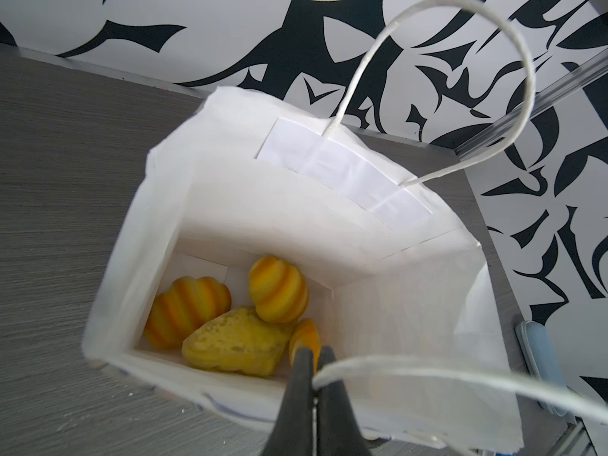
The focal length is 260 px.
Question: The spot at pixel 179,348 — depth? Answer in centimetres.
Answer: 26.2 centimetres

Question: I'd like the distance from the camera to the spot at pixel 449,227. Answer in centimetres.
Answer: 18.3 centimetres

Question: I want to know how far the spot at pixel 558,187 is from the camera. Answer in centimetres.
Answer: 63.3 centimetres

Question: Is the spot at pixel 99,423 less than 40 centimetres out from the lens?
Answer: yes

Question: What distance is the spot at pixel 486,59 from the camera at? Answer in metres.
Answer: 0.516 metres

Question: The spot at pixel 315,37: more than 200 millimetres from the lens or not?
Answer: yes

